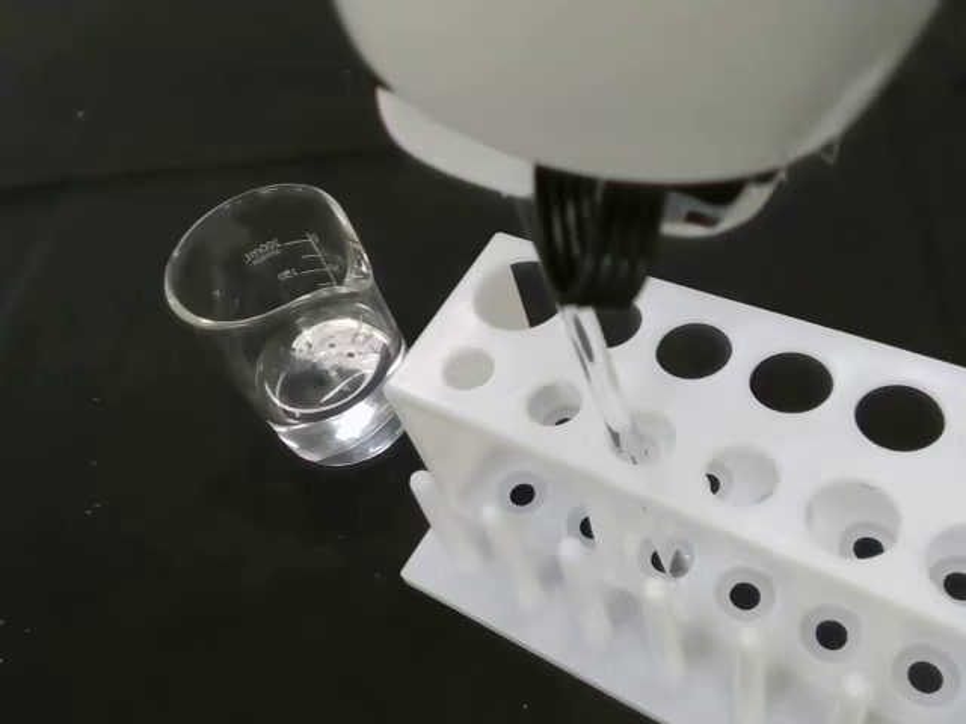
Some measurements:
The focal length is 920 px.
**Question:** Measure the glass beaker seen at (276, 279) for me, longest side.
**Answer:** 11.4 centimeters

